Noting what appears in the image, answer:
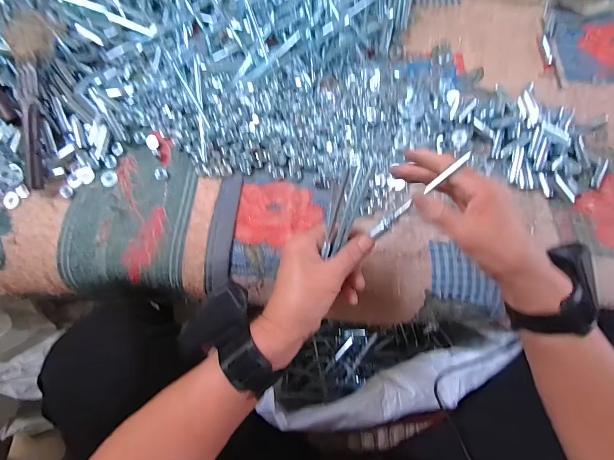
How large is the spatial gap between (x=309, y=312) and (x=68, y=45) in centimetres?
46.4

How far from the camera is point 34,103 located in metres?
0.400

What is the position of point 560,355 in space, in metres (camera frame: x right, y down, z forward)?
(0.219, 0.107, 0.309)

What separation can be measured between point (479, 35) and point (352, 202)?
349mm

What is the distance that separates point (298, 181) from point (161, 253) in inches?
7.11

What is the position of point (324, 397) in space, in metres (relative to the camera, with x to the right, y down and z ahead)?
(0.026, 0.263, 0.569)

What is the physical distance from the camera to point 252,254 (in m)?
0.399

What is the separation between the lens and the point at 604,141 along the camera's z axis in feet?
1.541

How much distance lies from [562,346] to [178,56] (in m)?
0.545

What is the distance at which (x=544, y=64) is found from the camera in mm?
498

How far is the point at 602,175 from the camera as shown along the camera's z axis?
44.6 centimetres

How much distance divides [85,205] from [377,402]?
0.429 m

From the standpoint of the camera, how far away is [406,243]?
410 mm

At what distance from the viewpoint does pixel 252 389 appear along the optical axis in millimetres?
303

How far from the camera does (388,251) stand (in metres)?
0.405

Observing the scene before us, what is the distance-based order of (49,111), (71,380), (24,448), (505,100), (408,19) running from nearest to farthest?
1. (71,380)
2. (49,111)
3. (505,100)
4. (408,19)
5. (24,448)

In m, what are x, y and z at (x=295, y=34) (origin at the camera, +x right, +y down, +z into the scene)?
(-0.016, -0.269, 0.459)

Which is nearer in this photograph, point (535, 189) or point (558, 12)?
point (535, 189)

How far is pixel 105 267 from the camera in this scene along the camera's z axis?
1.267ft

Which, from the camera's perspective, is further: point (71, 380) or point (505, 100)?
point (505, 100)

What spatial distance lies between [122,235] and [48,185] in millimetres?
113

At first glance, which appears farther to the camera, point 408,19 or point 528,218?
point 408,19

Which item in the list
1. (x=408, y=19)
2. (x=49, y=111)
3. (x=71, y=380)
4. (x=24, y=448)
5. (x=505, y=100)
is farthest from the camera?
(x=24, y=448)
